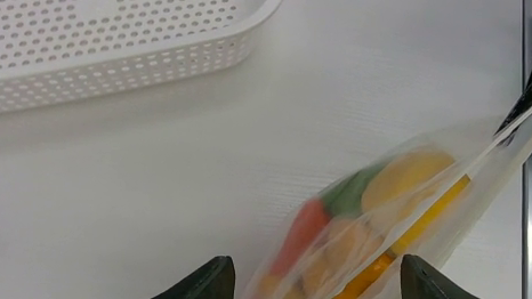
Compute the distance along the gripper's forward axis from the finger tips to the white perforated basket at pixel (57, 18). 33.5 centimetres.
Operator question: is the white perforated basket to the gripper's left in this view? Yes.
